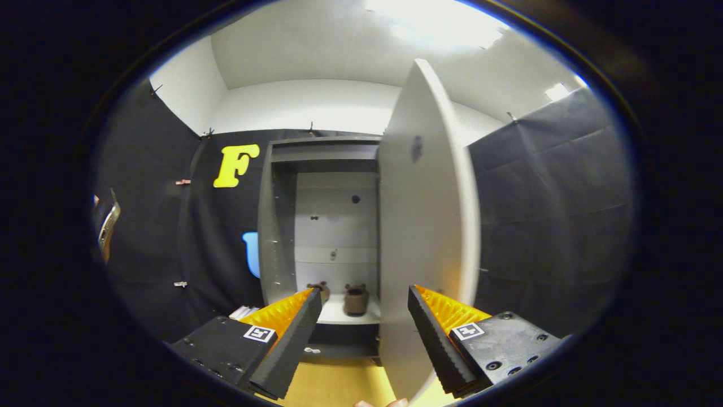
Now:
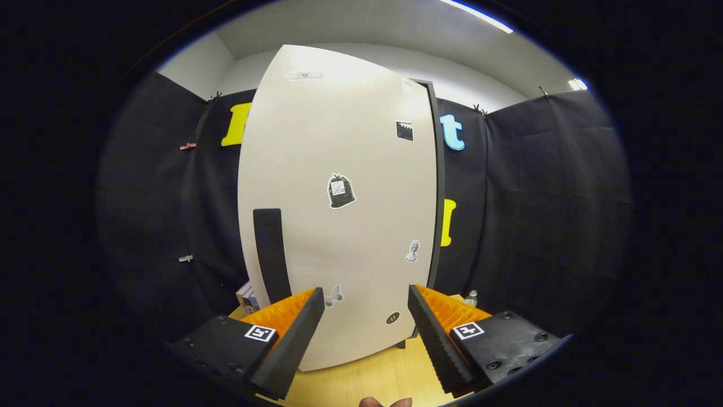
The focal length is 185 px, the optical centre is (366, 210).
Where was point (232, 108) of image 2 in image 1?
[224, 150]
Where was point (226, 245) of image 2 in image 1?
[218, 277]
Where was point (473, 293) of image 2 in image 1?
hidden
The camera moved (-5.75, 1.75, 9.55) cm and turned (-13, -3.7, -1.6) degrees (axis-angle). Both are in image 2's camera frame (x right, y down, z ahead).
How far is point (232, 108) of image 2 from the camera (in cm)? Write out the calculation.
Same point in image 1: (224, 150)
Lens distortion: too large to triangulate
Estimated depth ≈ 64.1 cm
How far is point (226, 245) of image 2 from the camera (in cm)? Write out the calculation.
Same point in image 1: (218, 277)
Lens distortion: too large to triangulate
Estimated depth ≈ 68.0 cm
